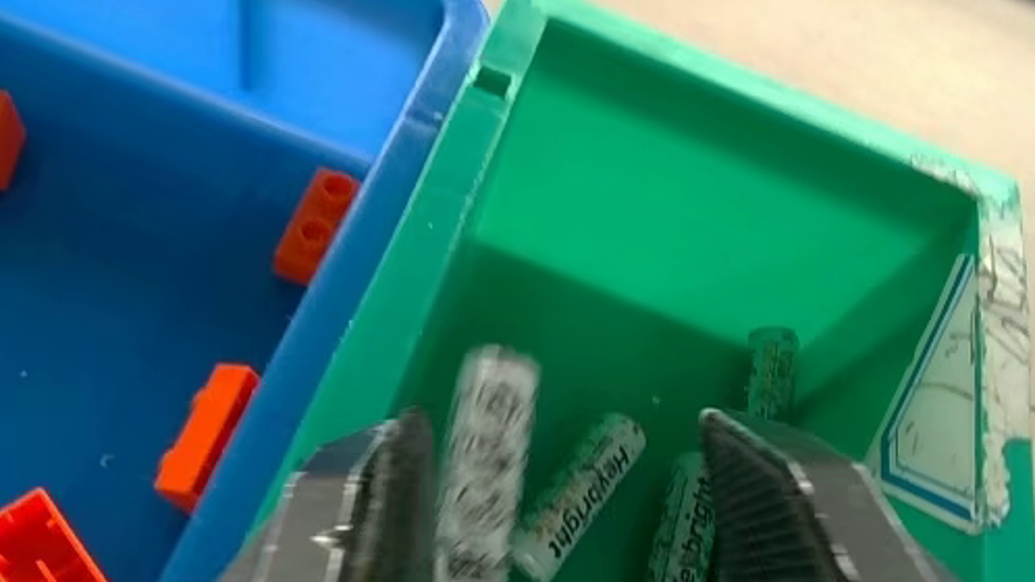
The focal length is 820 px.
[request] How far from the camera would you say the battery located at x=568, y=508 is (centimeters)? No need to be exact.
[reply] roughly 19 centimeters
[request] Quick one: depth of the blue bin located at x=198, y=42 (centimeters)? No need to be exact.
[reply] roughly 22 centimeters
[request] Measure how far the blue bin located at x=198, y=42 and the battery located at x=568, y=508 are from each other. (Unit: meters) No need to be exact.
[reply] roughly 0.16 meters
